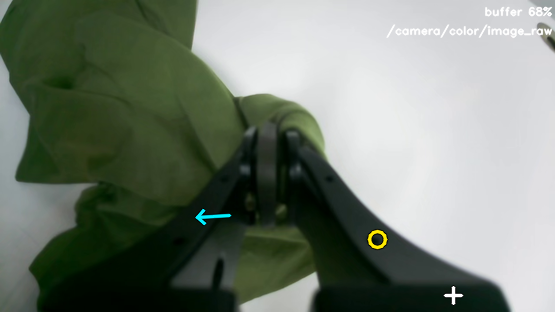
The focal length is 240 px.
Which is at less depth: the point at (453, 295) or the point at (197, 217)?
point at (453, 295)
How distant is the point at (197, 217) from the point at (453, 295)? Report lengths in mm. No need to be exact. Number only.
58
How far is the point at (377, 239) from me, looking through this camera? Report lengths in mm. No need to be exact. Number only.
58
